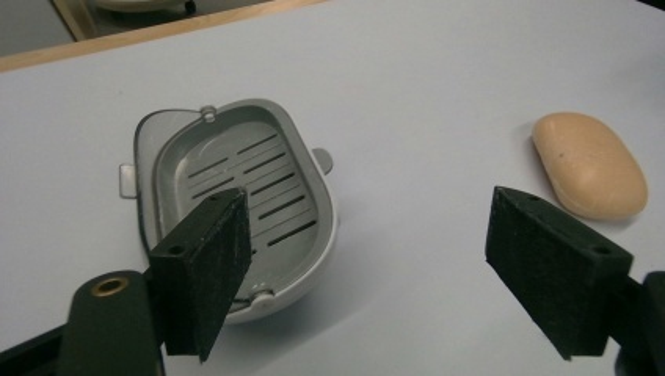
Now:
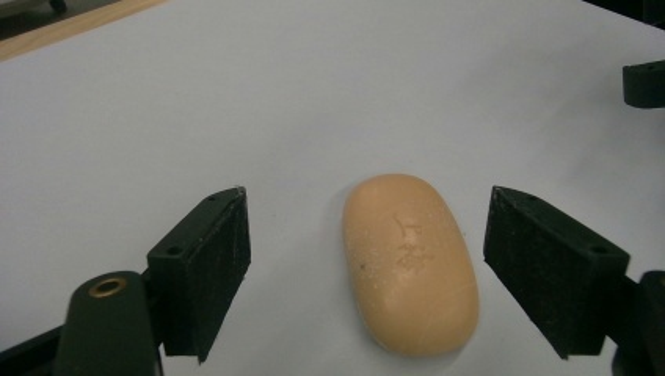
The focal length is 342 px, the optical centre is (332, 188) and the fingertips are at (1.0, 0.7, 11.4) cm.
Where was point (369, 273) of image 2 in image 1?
[567, 158]
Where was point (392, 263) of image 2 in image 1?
[585, 155]
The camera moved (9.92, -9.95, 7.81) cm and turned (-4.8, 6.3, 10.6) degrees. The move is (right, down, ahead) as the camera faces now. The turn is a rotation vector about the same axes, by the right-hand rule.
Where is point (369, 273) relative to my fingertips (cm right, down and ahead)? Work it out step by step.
Match in image 1: (567, 158)
Lens distortion: small
With the camera's turn undone = (567, 158) rotated by (4.8, -6.3, -10.6) degrees = (507, 94)
Parallax in y = 94 - 273 = -179 px
Pixels from centre = 94 - 188 = -94 px
Depth = (focal length × move down - pixels from centre × move ahead) / parallax = (342 × (-9.95) - (-94) × 7.81) / (-179) = (-3402.9 - (-734.14)) / (-179) = -2668.76 / (-179) = 14.9 cm
Right of the camera = (x - centre x) × depth / focal length = (369 - 332) × 14.9 / 342 = 1.6 cm
Down from the camera = (y - centre y) × depth / focal length = (273 - 188) × 14.9 / 342 = 3.7 cm
From the fingertips = (right, down, depth) - fingertips = (1.6, 3.7, 14.9) - (1.0, 0.7, 11.4) = (0.6, 3.0, 3.5) cm
Is that point where the fingertips would close? no
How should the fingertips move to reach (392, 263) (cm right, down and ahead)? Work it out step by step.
Match in image 1: (585, 155)
Lens distortion: small
With the camera's turn undone = (585, 155) rotated by (4.8, -6.3, -10.6) degrees = (523, 89)
Parallax in y = 89 - 263 = -174 px
Pixels from centre = 89 - 188 = -99 px
Depth = (focal length × move down - pixels from centre × move ahead) / parallax = (342 × (-9.95) - (-99) × 7.81) / (-174) = (-3402.9 - (-773.19)) / (-174) = -2629.71 / (-174) = 15.1 cm
Right of the camera = (x - centre x) × depth / focal length = (392 - 332) × 15.1 / 342 = 2.6 cm
Down from the camera = (y - centre y) × depth / focal length = (263 - 188) × 15.1 / 342 = 3.3 cm
From the fingertips = (right, down, depth) - fingertips = (2.6, 3.3, 15.1) - (1.0, 0.7, 11.4) = (1.6, 2.6, 3.7) cm
Is that point where the fingertips would close? no
